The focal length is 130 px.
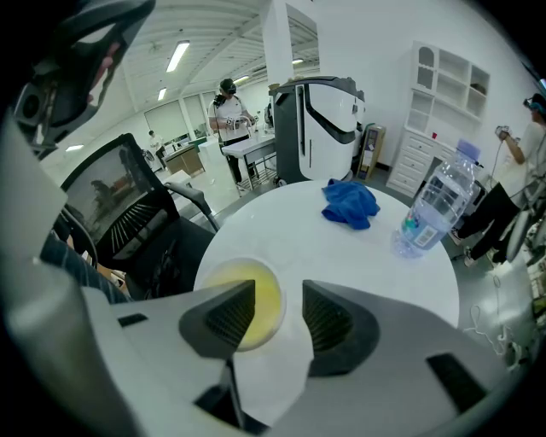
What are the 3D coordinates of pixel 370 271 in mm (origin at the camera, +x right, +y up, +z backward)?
(137, -82, -158)

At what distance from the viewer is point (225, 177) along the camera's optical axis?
2.43m

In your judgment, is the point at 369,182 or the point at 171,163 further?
the point at 171,163

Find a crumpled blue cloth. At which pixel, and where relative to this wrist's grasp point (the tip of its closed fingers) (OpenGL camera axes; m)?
[350, 206], offset (0.136, 0.072, -0.107)

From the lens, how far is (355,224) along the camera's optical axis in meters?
0.21

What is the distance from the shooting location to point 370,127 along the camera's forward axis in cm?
100.6

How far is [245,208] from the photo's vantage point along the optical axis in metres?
0.30

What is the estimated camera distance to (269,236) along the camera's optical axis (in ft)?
0.76

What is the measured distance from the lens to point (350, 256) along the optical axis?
0.598ft

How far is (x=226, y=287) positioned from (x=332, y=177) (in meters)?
1.13

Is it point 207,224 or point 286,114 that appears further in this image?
point 207,224

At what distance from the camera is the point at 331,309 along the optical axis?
0.07m

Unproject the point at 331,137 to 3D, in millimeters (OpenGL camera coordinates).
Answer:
(382, 573, -806)

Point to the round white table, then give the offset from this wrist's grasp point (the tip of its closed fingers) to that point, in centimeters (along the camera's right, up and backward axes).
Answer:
(342,248), offset (11.1, 0.0, -8.7)

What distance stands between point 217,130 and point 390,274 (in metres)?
1.93

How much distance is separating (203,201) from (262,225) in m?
0.28

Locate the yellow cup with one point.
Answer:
(266, 317)

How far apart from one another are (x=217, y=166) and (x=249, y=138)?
190.3cm

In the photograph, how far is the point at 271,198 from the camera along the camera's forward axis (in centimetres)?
31.3

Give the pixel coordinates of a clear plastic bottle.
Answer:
(433, 213)

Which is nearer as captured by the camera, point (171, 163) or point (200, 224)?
point (200, 224)
